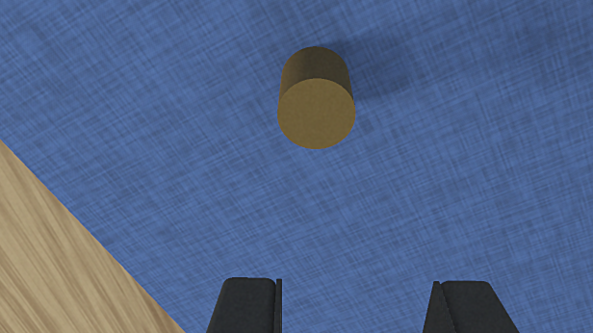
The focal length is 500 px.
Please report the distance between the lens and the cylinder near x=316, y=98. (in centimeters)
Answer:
15.9 centimeters.
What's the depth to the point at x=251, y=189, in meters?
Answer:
0.215 meters.
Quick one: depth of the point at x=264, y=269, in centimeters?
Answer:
24.0 centimeters.
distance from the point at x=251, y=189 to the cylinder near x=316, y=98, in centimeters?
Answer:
6.9 centimeters.
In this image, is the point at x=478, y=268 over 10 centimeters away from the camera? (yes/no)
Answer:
Yes.
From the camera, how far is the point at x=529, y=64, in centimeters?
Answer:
18.3 centimeters.
